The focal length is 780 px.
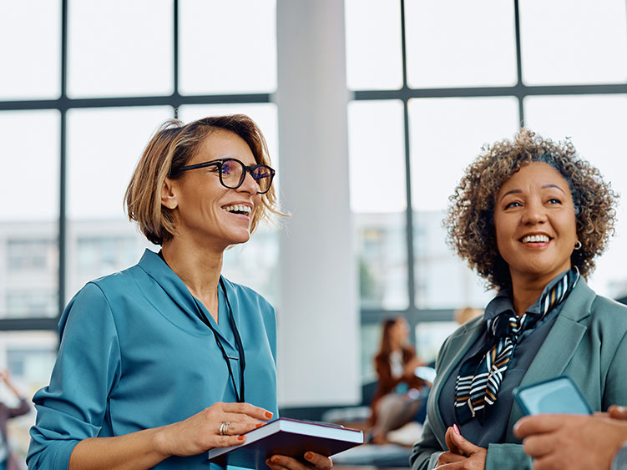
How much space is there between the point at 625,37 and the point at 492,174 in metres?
6.44

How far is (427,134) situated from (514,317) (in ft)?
19.1

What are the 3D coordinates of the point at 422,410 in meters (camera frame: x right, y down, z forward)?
(0.68, 1.10, 4.92)

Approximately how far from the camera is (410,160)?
7519 millimetres

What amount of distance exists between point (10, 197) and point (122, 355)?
6352mm

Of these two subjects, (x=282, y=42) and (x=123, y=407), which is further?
(x=282, y=42)

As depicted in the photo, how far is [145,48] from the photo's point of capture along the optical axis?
7688 mm

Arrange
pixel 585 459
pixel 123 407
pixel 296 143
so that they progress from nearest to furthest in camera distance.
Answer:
pixel 585 459 → pixel 123 407 → pixel 296 143

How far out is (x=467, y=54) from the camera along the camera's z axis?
7743 millimetres

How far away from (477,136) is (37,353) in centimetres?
470

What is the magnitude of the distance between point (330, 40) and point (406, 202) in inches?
66.9

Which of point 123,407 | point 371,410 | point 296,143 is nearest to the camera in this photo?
point 123,407

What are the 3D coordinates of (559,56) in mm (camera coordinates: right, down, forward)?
(2416, -1752, 7660)

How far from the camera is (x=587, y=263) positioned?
2047 mm

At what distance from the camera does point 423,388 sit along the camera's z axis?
18.0 ft

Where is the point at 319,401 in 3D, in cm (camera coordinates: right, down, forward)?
(5, 149, 698)

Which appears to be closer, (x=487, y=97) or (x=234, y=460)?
(x=234, y=460)

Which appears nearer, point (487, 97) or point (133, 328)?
point (133, 328)

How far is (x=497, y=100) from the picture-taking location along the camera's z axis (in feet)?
25.0

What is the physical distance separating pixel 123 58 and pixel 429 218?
337cm

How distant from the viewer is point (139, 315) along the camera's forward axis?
1697 mm

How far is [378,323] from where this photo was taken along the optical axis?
24.3 ft

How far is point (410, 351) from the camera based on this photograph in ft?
19.1
